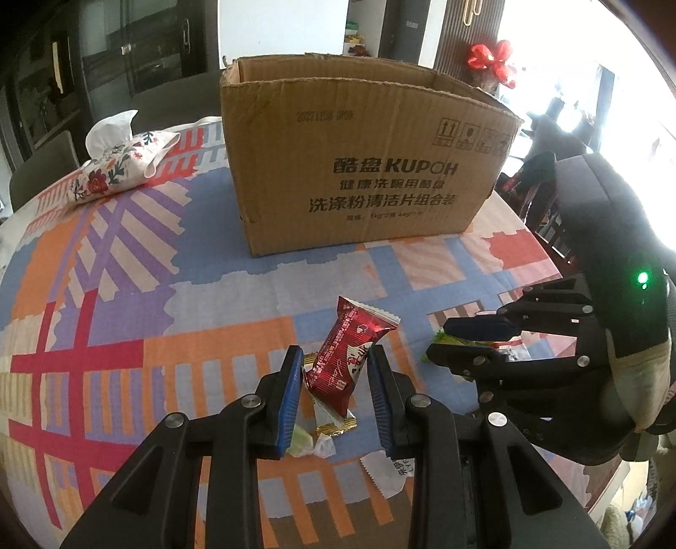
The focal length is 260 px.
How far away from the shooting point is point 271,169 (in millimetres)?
149

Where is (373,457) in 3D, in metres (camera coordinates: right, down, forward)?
(0.025, 0.109, 0.139)

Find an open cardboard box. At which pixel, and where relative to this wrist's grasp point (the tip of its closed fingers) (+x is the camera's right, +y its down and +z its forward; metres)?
(359, 169), offset (0.017, -0.116, 0.036)

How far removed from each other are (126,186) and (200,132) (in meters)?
0.18

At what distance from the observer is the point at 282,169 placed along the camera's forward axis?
15.2cm

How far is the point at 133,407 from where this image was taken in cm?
13.5

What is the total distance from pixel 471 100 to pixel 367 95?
0.252ft

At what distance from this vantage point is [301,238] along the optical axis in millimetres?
214

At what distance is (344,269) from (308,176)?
8.8cm

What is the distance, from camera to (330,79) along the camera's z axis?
0.11 metres

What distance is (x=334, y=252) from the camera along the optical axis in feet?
0.76

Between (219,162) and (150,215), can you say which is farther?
(219,162)

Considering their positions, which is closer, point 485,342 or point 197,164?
point 485,342

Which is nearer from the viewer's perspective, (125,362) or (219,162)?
(125,362)

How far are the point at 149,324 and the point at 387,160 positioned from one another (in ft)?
0.74

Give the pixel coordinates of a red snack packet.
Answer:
(353, 338)

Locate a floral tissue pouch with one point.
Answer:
[118,169]

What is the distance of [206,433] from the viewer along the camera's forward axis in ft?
0.21

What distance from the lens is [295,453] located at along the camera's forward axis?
0.13 metres

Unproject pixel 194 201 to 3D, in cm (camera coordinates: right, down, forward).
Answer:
(-16.6, -10.1, 26.4)
